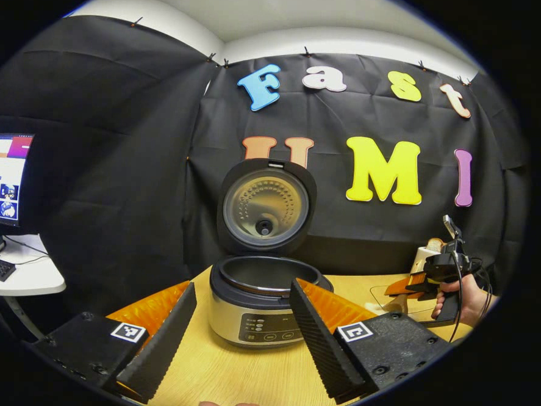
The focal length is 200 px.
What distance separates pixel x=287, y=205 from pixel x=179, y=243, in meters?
0.622 metres

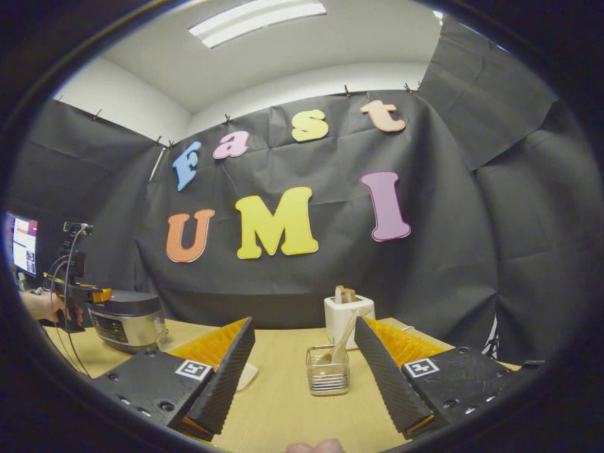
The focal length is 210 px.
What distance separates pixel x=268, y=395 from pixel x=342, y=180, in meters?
0.856 metres

